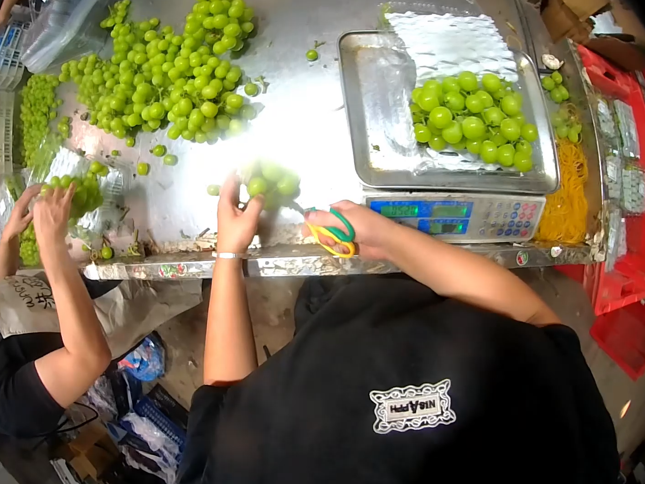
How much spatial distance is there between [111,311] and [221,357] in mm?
381

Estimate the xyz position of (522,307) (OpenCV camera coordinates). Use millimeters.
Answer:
(237, 69, 259)

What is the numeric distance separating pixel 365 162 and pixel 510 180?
0.679ft

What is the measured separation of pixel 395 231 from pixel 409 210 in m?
0.095

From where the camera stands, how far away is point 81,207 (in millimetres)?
382

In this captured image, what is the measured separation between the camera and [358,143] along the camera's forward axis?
344 millimetres

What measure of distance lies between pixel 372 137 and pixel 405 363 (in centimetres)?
27.7

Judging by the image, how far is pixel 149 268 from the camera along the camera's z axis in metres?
0.439

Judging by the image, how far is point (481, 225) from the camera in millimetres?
395

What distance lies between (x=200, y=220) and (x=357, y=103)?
0.348 meters

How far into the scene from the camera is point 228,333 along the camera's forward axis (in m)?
0.343

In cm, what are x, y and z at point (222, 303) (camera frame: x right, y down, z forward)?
(-13.4, 8.3, 35.3)

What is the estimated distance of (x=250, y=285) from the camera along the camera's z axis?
143.2cm

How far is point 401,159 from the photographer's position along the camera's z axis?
0.348 meters

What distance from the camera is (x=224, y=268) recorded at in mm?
366

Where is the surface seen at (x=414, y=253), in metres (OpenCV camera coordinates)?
(0.105, 0.012, 0.307)

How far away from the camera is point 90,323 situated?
1.004ft
